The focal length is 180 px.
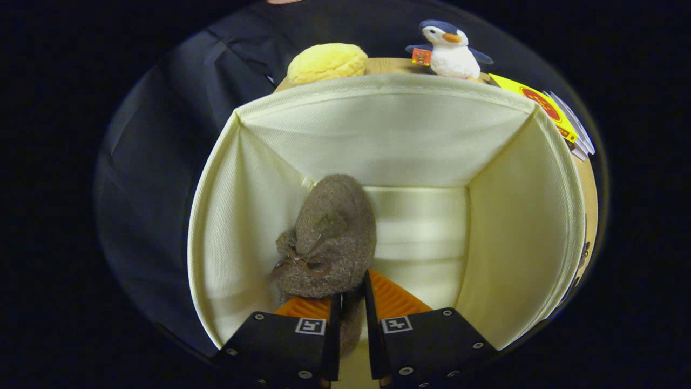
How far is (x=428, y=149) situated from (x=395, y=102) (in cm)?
5.8

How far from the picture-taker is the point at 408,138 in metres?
0.11

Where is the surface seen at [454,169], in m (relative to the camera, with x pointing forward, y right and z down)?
(0.151, 0.103, -0.037)

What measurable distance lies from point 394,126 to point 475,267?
0.19 m

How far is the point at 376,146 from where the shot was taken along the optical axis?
0.424 feet

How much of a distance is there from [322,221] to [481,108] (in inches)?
5.72

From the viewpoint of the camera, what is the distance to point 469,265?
0.17 metres

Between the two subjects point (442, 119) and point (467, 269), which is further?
point (467, 269)

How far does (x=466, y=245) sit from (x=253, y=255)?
23.4cm

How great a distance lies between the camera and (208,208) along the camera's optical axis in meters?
0.09

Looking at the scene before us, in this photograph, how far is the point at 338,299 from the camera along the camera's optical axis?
0.10 meters

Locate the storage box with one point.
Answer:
(502, 227)

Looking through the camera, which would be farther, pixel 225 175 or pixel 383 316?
pixel 225 175

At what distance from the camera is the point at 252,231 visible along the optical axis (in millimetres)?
126

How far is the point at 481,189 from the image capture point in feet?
0.51

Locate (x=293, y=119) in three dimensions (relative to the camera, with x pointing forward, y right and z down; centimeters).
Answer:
(10.2, -3.7, -6.2)

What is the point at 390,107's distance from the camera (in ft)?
0.29

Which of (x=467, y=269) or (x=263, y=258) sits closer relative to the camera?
(x=263, y=258)
